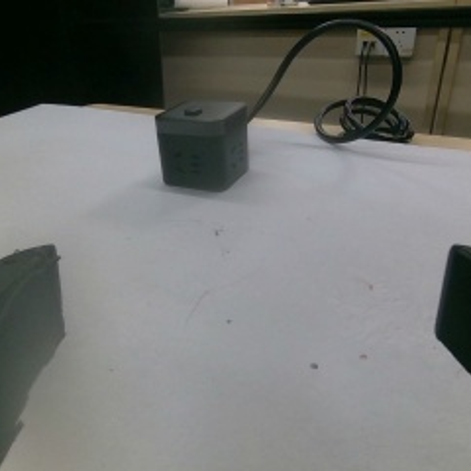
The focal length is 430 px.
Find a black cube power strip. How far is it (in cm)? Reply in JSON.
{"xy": [203, 126], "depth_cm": 31.4}
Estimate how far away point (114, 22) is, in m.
1.18
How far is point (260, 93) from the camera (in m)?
1.60
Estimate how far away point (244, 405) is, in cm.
16.7
